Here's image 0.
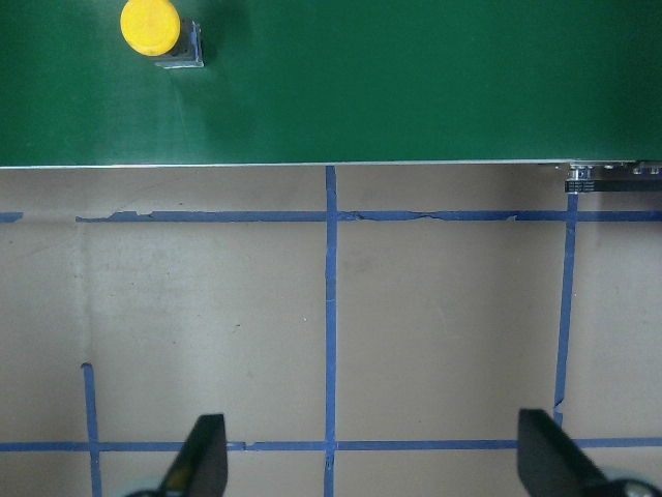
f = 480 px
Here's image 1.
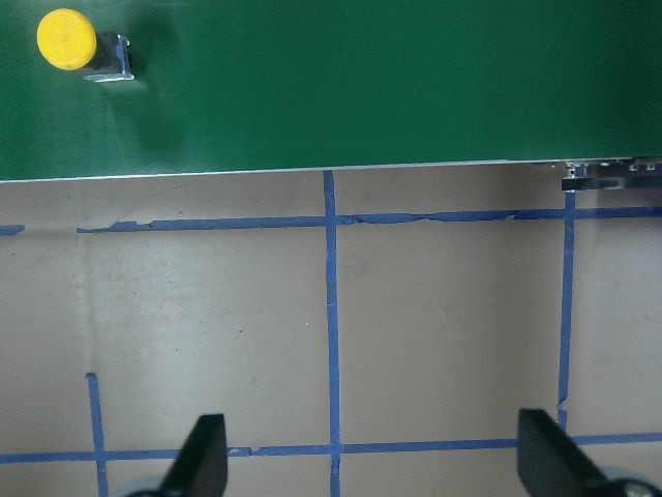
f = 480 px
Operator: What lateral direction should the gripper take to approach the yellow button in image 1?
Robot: left
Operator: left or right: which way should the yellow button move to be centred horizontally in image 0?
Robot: right
